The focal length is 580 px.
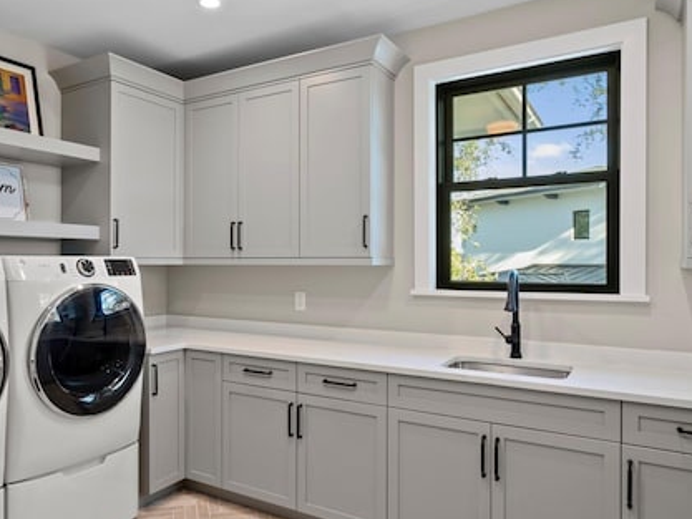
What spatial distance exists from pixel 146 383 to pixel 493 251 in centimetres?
194

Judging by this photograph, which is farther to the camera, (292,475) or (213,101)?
(213,101)

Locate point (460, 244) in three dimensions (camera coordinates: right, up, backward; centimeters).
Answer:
(61, 8, -321)

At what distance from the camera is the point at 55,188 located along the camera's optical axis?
3.27 meters

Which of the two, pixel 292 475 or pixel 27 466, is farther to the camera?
pixel 292 475

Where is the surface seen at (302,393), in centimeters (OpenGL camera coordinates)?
(-22, -65, -283)

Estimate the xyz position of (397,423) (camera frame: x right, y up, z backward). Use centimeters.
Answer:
(22, -72, -259)

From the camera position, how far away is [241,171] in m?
3.40

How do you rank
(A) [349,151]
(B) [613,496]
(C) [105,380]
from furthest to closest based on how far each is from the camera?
(A) [349,151], (C) [105,380], (B) [613,496]

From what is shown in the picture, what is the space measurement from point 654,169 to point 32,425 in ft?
9.44

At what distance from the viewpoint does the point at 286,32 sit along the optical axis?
318cm

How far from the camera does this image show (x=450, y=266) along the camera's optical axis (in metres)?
3.22

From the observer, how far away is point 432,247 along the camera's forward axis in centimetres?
317

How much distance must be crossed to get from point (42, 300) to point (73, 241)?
102 cm

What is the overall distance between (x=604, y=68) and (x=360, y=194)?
1.29 metres

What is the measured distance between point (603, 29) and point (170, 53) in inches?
92.5

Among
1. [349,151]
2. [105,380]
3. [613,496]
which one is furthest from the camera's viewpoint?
[349,151]

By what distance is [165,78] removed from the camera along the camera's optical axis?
3.45 m

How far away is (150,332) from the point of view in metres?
3.72

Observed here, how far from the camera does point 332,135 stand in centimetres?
312

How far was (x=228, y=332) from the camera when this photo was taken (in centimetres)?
372

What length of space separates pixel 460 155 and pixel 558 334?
1053mm
